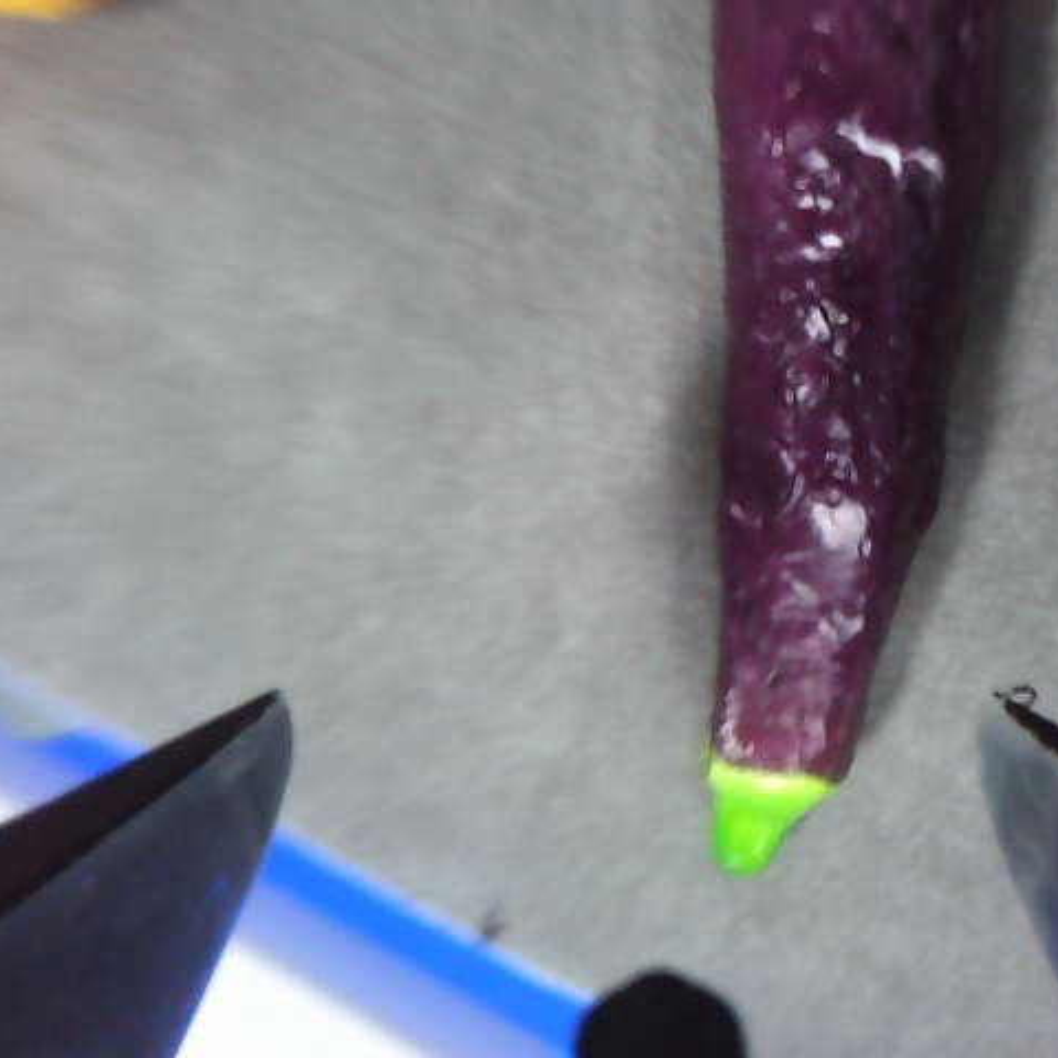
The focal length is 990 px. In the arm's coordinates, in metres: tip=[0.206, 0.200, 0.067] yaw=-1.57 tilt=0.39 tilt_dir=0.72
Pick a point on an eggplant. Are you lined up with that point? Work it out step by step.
Eggplant: at (856, 104)
Spot straight below the gripper: (722, 640)
Gap right in the image ≈ 0.024 m
Gap up in the image ≈ 0.084 m
Image right, in the arm's axes = (cos(yaw), sin(yaw)) = (cos(-1.57), sin(-1.57)) = (0.001, -1.000)
Image up, in the arm's axes = (-sin(yaw), cos(yaw)) = (1.000, 0.001)
Move = gap right * image right + gap up * image up = 0.024 * (0.001, -1.000) + 0.084 * (1.000, 0.001) = (0.084, -0.024) m
New position = tip + move = (0.206, 0.200) + (0.084, -0.024) = (0.290, 0.176) m
Distance to move = sqrt(0.084^2 + (-0.024)^2) = 0.087 m
Lined up (within 0.02 m)? 0.087 >= 0.02, so no
